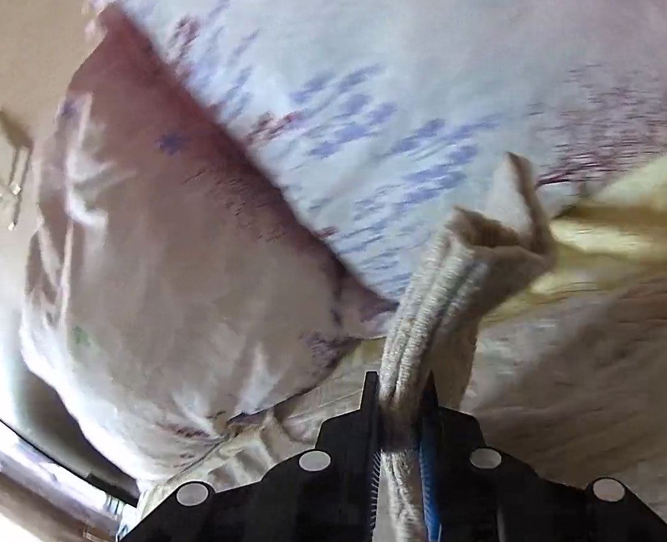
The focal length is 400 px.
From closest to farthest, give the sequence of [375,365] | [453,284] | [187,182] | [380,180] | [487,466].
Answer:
1. [487,466]
2. [453,284]
3. [380,180]
4. [187,182]
5. [375,365]

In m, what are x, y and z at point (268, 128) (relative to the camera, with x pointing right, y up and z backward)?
(-0.042, 0.088, -0.235)

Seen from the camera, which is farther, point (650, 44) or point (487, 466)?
point (650, 44)

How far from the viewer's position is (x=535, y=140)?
0.175 metres

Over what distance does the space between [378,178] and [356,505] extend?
7.39 inches

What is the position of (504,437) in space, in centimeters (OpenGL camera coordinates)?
(8.6, -8.7, -18.0)

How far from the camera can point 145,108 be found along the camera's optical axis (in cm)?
27.9

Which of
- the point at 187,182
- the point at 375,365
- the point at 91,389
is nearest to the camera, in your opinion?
the point at 187,182

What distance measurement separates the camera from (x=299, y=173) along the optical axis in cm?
24.8

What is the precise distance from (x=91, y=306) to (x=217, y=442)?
0.735ft

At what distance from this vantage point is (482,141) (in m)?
0.185

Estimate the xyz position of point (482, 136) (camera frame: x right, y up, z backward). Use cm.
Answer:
(7.3, 6.9, -18.3)

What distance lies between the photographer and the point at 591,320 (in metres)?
0.180

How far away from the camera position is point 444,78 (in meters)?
0.167

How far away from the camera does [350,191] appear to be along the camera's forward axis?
0.241 meters

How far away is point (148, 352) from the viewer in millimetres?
332

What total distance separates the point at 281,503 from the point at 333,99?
190mm

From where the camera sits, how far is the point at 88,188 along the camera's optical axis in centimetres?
28.8

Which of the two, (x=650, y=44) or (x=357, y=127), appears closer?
(x=650, y=44)

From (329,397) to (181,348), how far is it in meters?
0.139

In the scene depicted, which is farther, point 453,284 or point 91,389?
point 91,389

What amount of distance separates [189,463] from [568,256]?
0.502 metres

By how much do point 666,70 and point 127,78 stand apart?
1.205 ft
